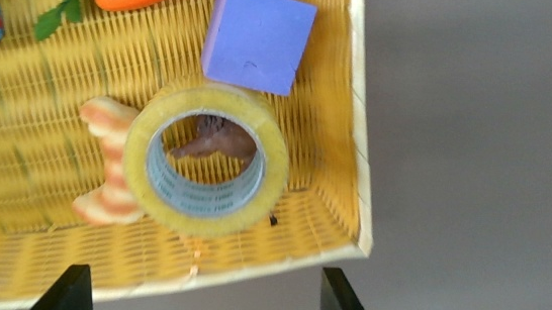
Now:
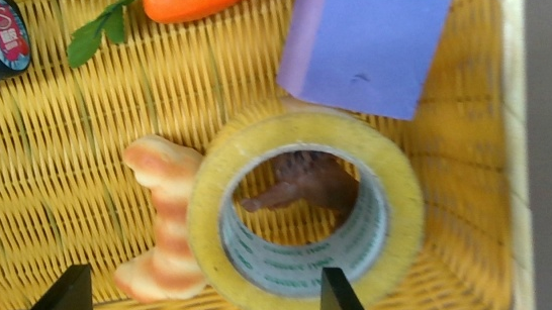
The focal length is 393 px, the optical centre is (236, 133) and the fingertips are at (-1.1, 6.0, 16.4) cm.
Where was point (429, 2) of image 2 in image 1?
[300, 12]
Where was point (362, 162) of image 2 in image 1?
[246, 124]
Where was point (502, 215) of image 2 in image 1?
[352, 166]
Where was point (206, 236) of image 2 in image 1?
[136, 173]
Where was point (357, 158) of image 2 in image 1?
[242, 121]
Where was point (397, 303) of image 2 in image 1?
[285, 229]
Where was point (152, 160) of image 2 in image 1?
[101, 116]
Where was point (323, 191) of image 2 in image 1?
[231, 145]
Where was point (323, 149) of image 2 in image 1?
[218, 114]
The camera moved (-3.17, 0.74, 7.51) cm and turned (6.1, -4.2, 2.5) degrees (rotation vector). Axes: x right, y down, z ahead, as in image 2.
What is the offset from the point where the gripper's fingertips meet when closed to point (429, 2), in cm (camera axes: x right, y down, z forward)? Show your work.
Same point in image 1: (300, 12)
Lens distortion: small
With the camera's turn undone = (300, 12) rotated by (-6.1, 4.2, -2.5) degrees = (323, 52)
Parallax in x = 323 − 429 = -106 px
Pixels from centre = 323 − 236 = 87 px
Depth = (focal length × move right − pixels from centre × move ahead) ÷ parallax = (393 × (-3.17) − 87 × 7.51) ÷ (-106) = (-1245.81 − 653.37) ÷ (-106) = -1899.18 ÷ (-106) = 17.9 cm
Right of the camera ≈ 8.9 cm
Down from the camera ≈ -6.1 cm
From the fingertips = (right, down, depth) − fingertips = (8.9, -6.1, 17.9) − (-1.1, 6.0, 16.4) = (10.0, -12.1, 1.5) cm
Between the fingers? no
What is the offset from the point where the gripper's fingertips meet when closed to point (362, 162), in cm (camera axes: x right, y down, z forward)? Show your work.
Same point in image 1: (246, 124)
Lens distortion: small
With the camera's turn undone = (246, 124) rotated by (-6.1, 4.2, -2.5) degrees = (276, 165)
Parallax in x = 276 − 362 = -86 px
Pixels from centre = 276 − 236 = 40 px
Depth = (focal length × move right − pixels from centre × move ahead) ÷ parallax = (393 × (-3.17) − 40 × 7.51) ÷ (-86) = (-1245.81 − 300.4) ÷ (-86) = -1546.21 ÷ (-86) = 18.0 cm
Right of the camera = (x − centre x) × depth ÷ focal length = (362 − 236) × 18.0 ÷ 393 = 5.8 cm
Down from the camera = (y − centre y) × depth ÷ focal length = (162 − 133) × 18.0 ÷ 393 = 1.3 cm
From the fingertips = (right, down, depth) − fingertips = (5.8, 1.3, 18.0) − (-1.1, 6.0, 16.4) = (6.9, -4.7, 1.6) cm
Between the fingers? no
